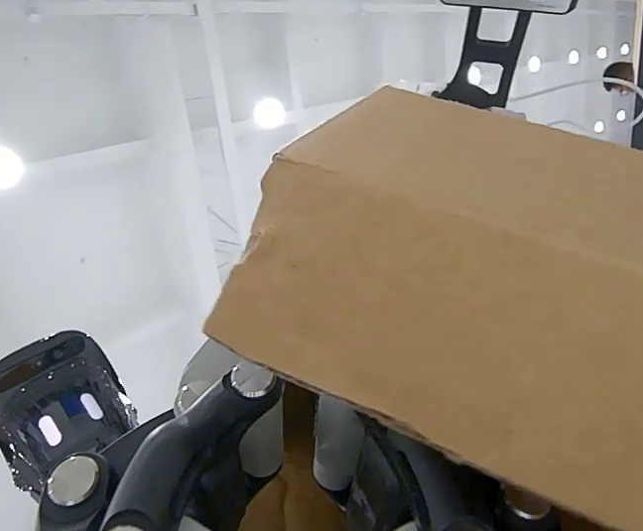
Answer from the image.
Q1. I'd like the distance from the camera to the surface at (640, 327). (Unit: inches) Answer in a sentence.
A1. Relative to the camera, the surface at (640, 327) sits at a depth of 2.8 in.

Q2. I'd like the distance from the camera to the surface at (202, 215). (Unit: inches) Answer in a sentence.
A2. Relative to the camera, the surface at (202, 215) sits at a depth of 155.9 in.

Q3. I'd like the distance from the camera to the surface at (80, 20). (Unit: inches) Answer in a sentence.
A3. Relative to the camera, the surface at (80, 20) sits at a depth of 128.3 in.

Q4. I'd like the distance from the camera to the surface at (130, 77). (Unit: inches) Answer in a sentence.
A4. Relative to the camera, the surface at (130, 77) sits at a depth of 139.2 in.

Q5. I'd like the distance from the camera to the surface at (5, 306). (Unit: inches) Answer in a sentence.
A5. Relative to the camera, the surface at (5, 306) sits at a depth of 129.8 in.

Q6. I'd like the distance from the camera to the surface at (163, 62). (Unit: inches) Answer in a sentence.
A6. Relative to the camera, the surface at (163, 62) sits at a depth of 142.4 in.

